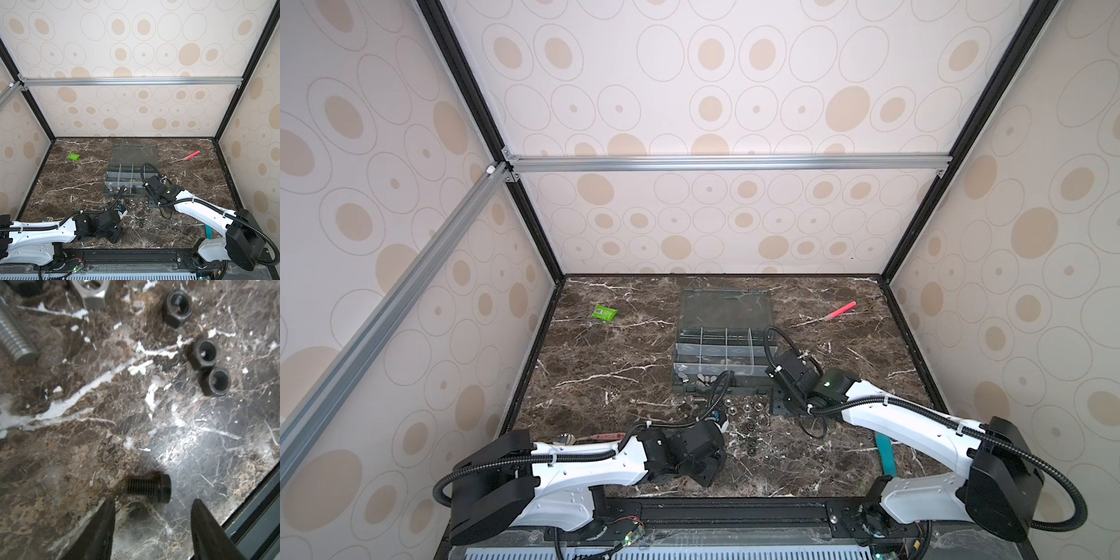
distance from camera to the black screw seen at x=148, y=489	11.0 centimetres
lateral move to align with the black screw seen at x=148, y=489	Left: 0.2 centimetres
